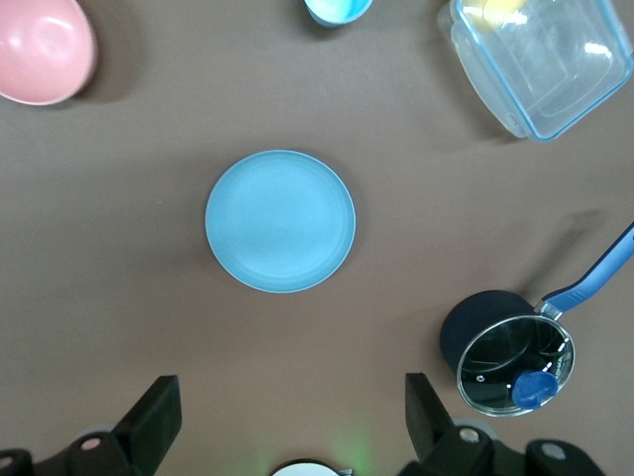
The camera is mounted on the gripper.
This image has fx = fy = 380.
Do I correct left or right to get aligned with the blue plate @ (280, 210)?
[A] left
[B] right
[A] left
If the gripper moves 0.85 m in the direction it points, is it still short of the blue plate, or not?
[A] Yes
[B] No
[B] No
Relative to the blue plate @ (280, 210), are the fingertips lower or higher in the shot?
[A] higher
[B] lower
[B] lower
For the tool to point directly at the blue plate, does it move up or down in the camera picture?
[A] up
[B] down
[A] up
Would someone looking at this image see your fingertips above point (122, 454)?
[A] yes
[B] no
[A] yes
